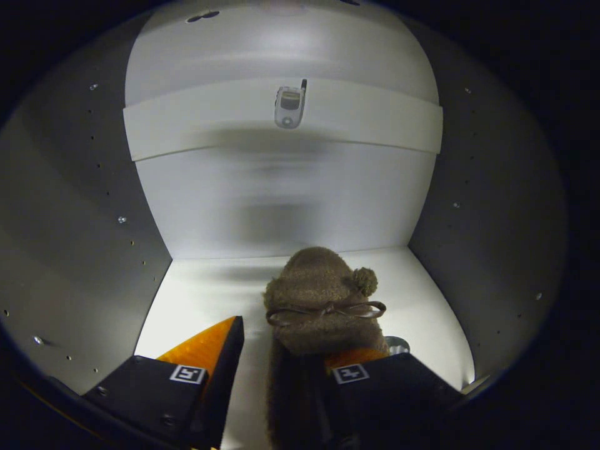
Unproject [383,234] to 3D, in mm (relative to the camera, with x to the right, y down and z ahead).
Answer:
(110, 13, 254)

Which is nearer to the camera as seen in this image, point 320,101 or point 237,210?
point 320,101

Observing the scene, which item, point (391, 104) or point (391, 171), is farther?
point (391, 171)

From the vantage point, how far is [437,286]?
0.202 metres

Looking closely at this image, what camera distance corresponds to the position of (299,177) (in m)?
0.192

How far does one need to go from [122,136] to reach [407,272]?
1.195ft

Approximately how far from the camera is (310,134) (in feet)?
0.548

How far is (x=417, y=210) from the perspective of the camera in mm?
236

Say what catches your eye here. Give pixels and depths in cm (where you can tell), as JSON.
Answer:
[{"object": "brown fuzzy shoe", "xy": [320, 294]}, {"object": "white shoe cabinet", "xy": [270, 206], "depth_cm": 20.7}, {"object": "white shelf", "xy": [170, 130], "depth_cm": 14.1}, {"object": "cabinet floor", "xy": [201, 294], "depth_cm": 19.0}]

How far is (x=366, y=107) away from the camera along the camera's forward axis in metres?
0.155

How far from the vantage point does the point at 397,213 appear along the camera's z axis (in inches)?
9.23

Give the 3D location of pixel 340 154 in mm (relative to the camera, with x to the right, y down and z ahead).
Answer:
(40, -77, 182)

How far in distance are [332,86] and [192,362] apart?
0.801 ft

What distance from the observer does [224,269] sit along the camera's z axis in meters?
0.229

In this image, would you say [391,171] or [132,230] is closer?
[132,230]

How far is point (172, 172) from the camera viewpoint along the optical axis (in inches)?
6.54

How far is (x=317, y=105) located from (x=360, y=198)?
11.8cm

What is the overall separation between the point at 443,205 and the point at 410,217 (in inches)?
2.10
